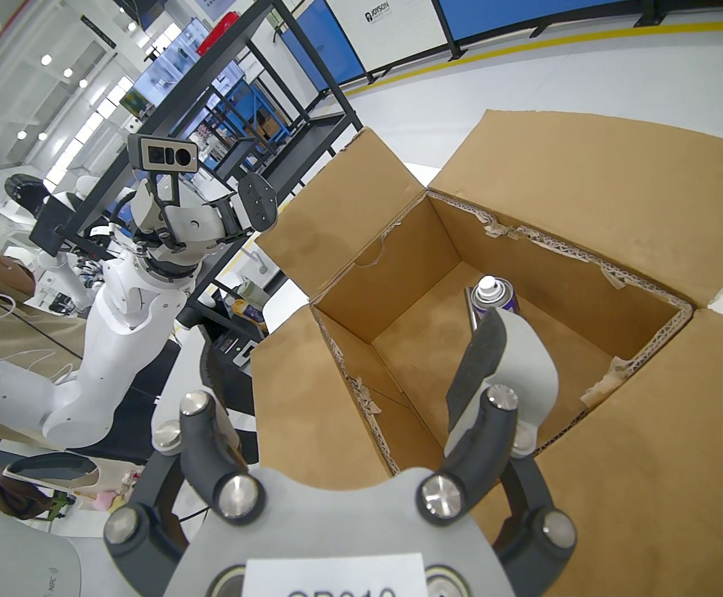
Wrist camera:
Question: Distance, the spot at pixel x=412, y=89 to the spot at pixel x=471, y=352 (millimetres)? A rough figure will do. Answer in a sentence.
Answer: The segment joining the spot at pixel x=412, y=89 and the spot at pixel x=471, y=352 has a length of 3242 mm.

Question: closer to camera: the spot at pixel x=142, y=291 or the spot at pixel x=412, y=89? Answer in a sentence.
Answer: Looking at the spot at pixel x=142, y=291 and the spot at pixel x=412, y=89, the camera sits closer to the spot at pixel x=142, y=291.

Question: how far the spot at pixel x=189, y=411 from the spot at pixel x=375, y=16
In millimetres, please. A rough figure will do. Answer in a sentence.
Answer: The spot at pixel x=375, y=16 lies at a distance from the spot at pixel x=189, y=411 of about 3732 mm.

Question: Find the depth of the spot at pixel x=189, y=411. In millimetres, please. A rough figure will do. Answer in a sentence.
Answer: The z-distance from the camera to the spot at pixel x=189, y=411 is 76 mm.

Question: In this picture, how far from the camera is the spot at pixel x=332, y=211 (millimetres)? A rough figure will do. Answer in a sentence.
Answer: The camera is separated from the spot at pixel x=332, y=211 by 387 mm.

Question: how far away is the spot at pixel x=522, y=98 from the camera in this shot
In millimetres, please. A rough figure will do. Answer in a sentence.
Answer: Along the camera's viewing axis, the spot at pixel x=522, y=98 is 1552 mm out.

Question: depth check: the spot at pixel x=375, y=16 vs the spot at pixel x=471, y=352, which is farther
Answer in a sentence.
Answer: Ranking the spot at pixel x=375, y=16 and the spot at pixel x=471, y=352 by depth, the farther comes out as the spot at pixel x=375, y=16.

